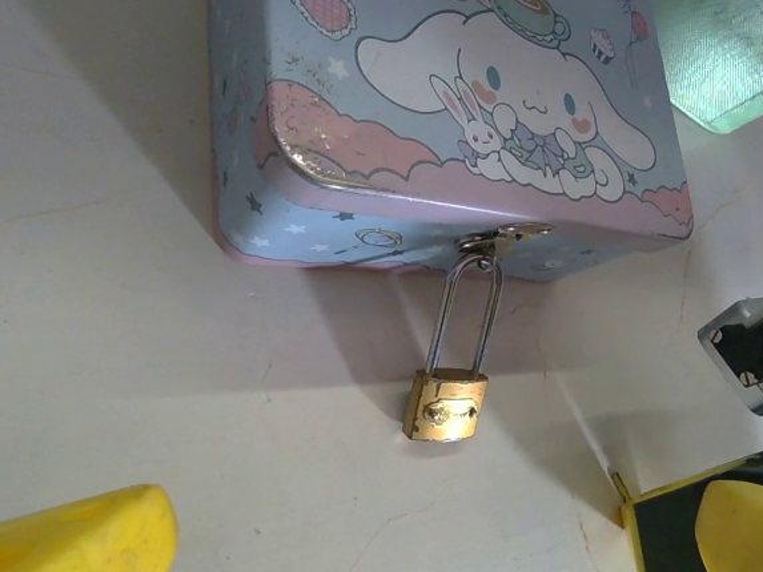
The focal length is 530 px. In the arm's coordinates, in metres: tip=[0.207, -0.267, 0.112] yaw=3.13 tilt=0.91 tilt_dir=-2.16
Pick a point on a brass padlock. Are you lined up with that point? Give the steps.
Brass padlock: pixel (445, 403)
Spot straight below the gripper: (262, 490)
Gap right in the picture ≈ 0.060 m
Gap up in the picture ≈ 0.031 m
Picture right, in the arm's axes = (cos(yaw), sin(yaw)) = (cos(3.13), sin(3.13)) = (-1.000, 0.012)
Picture up, in the arm's axes = (-sin(yaw), cos(yaw)) = (-0.012, -1.000)
Move = gap right * picture right + gap up * picture up = 0.060 * (-1.000, 0.012) + 0.031 * (-0.012, -1.000) = (-0.060, -0.030) m
Goal = tip + move = (0.207, -0.267) + (-0.060, -0.030) = (0.147, -0.297) m
Distance to move = sqrt((-0.060)^2 + (-0.030)^2) = 0.067 m
Lined up (within 0.02 m)? 0.067 >= 0.02, so no
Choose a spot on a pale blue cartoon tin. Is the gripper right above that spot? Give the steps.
Pale blue cartoon tin: pixel (440, 117)
Spot straight below the gripper: (262, 490)
Gap right in the picture ≈ 0.018 m
Gap up in the picture ≈ 0.103 m
Picture right, in the arm's axes = (cos(yaw), sin(yaw)) = (cos(3.13), sin(3.13)) = (-1.000, 0.012)
Picture up, in the arm's axes = (-sin(yaw), cos(yaw)) = (-0.012, -1.000)
Move = gap right * picture right + gap up * picture up = 0.018 * (-1.000, 0.012) + 0.103 * (-0.012, -1.000) = (-0.019, -0.103) m
Goal = tip + move = (0.207, -0.267) + (-0.019, -0.103) = (0.188, -0.370) m
Distance to move = sqrt((-0.019)^2 + (-0.103)^2) = 0.105 m
Lined up (within 0.02 m)? 0.105 >= 0.02, so no
